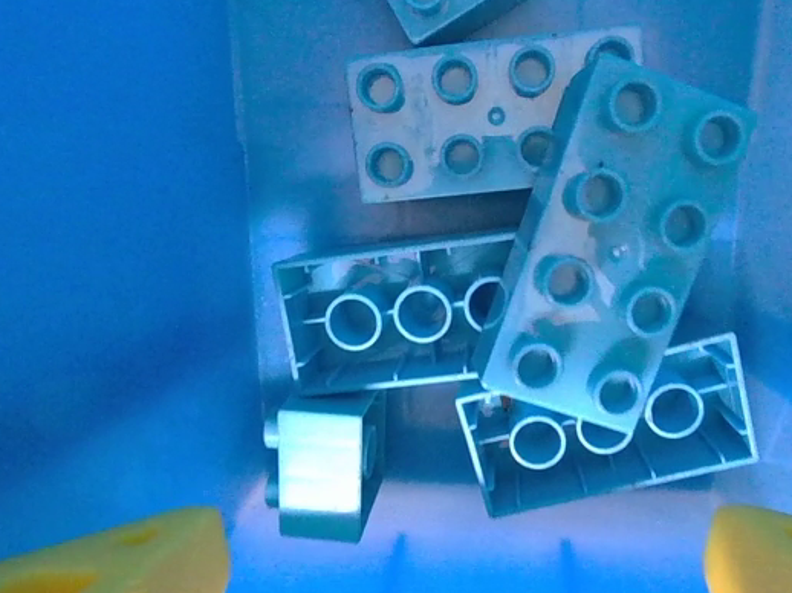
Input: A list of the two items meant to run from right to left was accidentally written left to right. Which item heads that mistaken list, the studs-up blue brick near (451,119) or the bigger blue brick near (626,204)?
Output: the studs-up blue brick
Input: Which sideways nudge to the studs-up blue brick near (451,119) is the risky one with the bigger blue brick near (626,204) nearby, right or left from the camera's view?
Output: right
